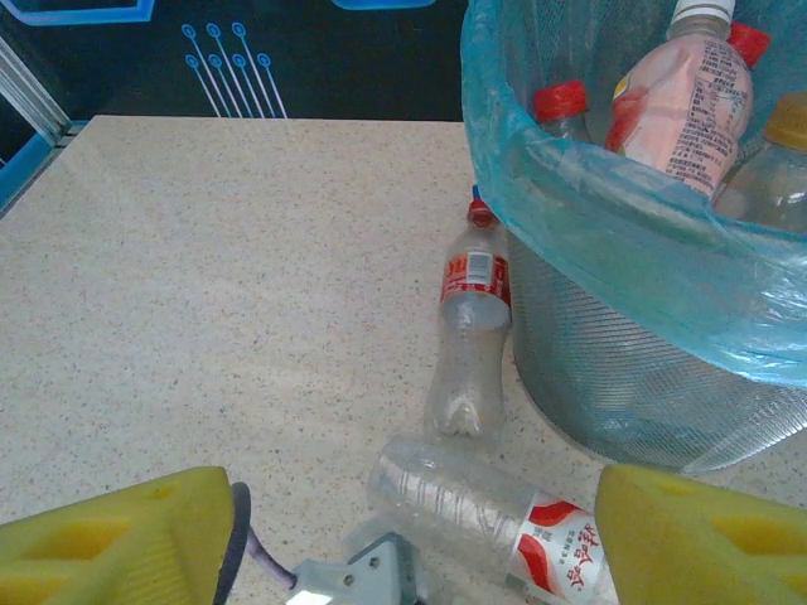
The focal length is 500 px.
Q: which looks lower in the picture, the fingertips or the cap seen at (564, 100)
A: The fingertips.
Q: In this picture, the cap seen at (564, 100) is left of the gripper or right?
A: Right.
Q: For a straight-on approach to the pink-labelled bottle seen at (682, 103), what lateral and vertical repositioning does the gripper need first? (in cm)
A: 13.6 cm to the right; 5.6 cm up.
